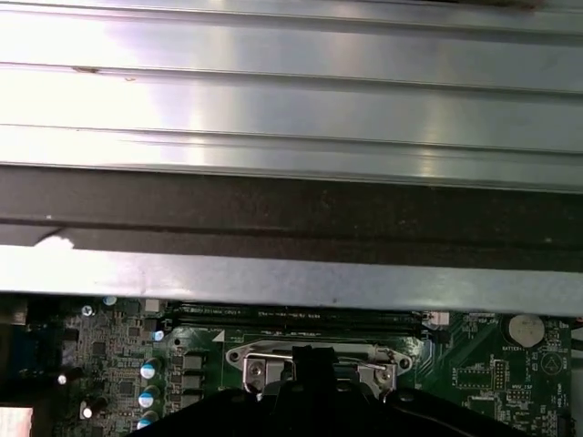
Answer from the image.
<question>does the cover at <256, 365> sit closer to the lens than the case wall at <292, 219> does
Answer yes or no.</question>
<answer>no</answer>
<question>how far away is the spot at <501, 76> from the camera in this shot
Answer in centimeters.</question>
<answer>23.3 centimeters</answer>
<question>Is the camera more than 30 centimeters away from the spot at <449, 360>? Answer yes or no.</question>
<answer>no</answer>
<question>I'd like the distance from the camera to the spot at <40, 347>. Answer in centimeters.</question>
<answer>19.2 centimeters</answer>
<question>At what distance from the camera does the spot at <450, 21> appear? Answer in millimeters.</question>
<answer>232 millimeters</answer>
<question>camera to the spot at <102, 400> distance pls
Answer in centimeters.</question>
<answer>19.3 centimeters</answer>
